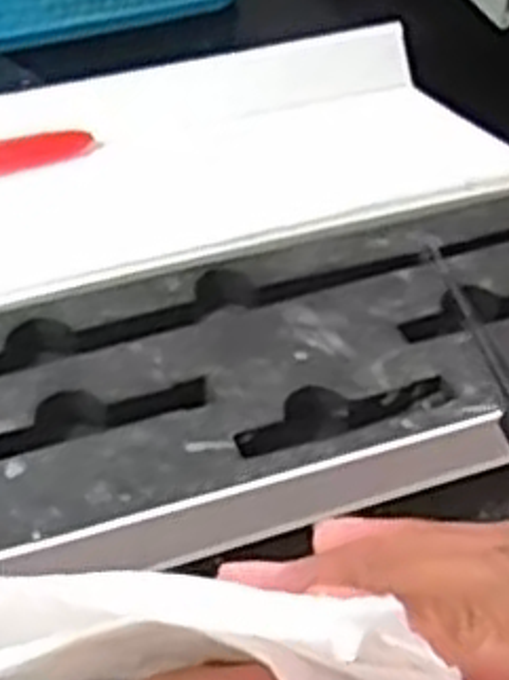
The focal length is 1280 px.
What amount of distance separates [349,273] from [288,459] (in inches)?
3.06

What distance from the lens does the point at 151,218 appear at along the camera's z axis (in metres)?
0.439

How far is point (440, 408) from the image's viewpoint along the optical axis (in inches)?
13.87

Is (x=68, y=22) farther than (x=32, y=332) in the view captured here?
Yes

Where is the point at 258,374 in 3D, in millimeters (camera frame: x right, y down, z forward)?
(1, 10, 356)

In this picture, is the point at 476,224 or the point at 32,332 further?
the point at 476,224

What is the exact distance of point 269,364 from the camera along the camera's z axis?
0.359 meters

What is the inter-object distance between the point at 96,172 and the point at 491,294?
0.472 feet

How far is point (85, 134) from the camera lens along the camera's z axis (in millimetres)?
446

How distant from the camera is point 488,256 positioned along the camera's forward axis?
1.293 feet

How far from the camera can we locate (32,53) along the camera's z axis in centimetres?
52.3

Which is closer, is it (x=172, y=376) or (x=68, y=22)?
(x=172, y=376)

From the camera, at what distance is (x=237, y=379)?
0.355 meters

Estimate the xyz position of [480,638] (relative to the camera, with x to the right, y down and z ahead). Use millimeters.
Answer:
(31, 41, 172)

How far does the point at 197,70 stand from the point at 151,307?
12.6cm

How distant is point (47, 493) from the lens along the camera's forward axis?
320mm

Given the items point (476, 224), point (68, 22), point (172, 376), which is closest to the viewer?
point (172, 376)

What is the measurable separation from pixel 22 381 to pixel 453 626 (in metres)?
0.197

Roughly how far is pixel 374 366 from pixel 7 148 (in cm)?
15.5

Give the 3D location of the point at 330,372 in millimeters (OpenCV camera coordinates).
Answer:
(21, 9, 358)

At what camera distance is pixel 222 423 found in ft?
1.119

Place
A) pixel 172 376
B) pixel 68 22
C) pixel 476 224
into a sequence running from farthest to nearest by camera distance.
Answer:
pixel 68 22
pixel 476 224
pixel 172 376

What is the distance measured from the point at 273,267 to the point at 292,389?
51 mm
